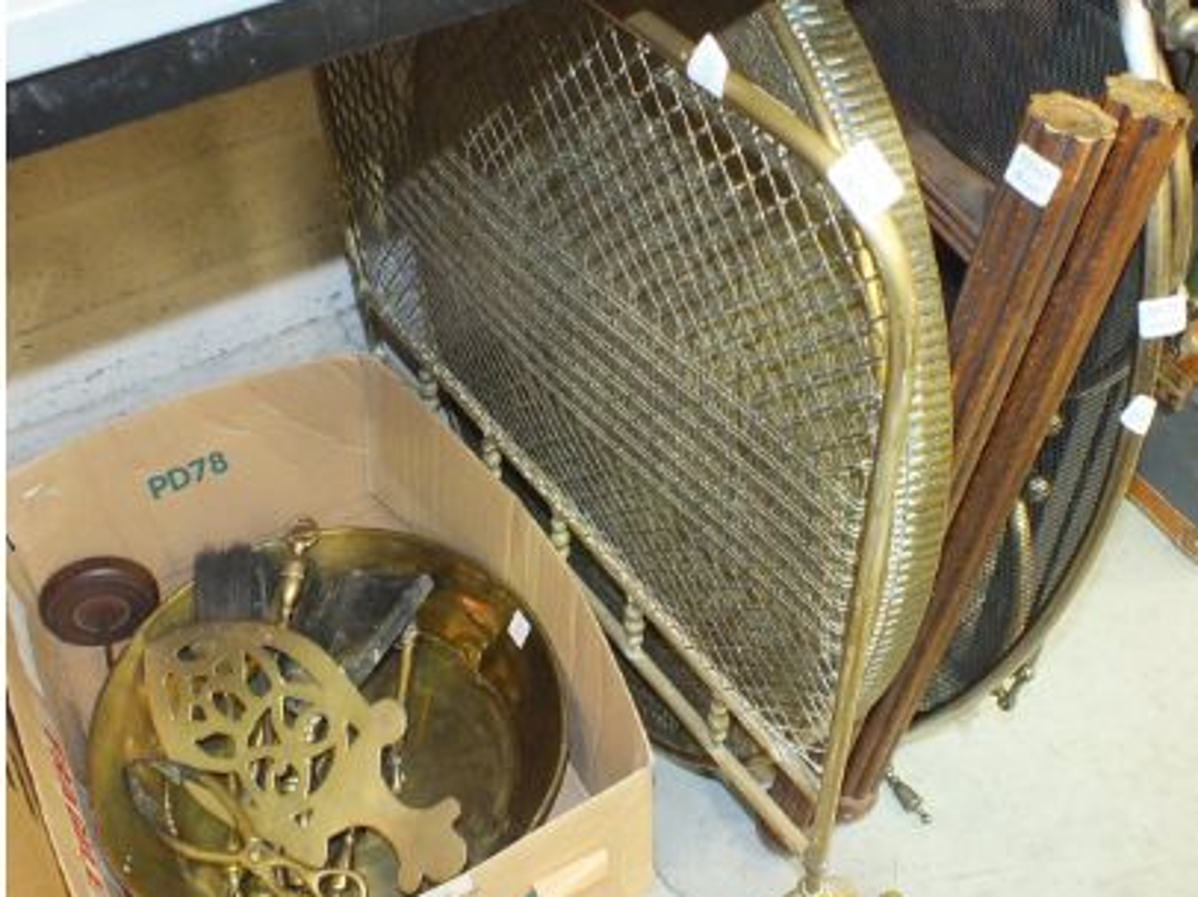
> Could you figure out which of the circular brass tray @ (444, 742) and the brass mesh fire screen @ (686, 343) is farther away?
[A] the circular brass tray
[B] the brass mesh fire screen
A
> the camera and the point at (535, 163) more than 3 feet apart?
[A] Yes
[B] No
A
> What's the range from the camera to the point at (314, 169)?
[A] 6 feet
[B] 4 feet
A
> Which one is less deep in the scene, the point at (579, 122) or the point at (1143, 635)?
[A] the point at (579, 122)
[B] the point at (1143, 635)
A
